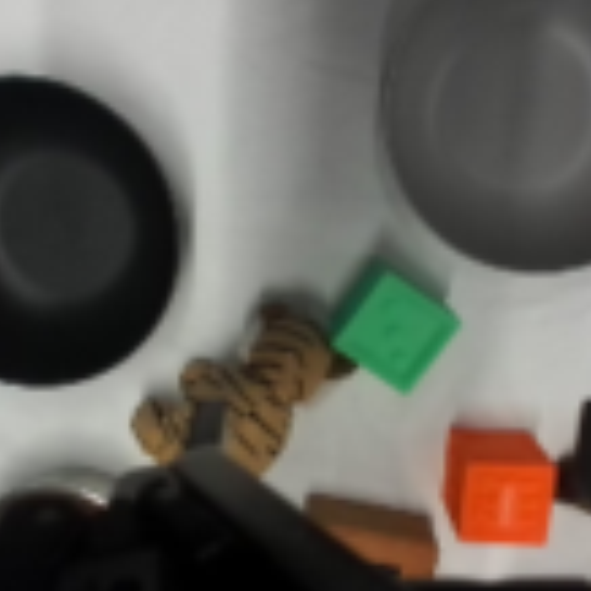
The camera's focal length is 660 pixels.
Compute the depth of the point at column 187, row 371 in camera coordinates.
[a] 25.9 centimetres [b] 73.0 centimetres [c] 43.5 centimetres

[c]

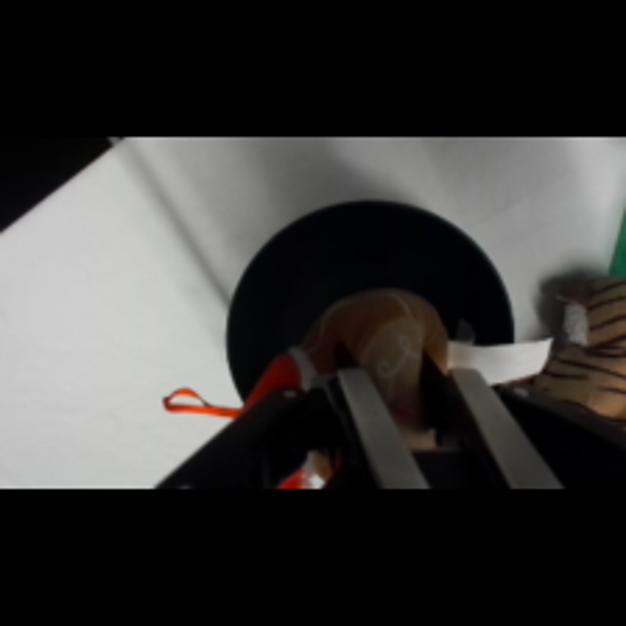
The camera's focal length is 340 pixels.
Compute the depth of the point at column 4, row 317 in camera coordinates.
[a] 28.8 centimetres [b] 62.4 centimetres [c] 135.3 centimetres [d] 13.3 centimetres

[a]

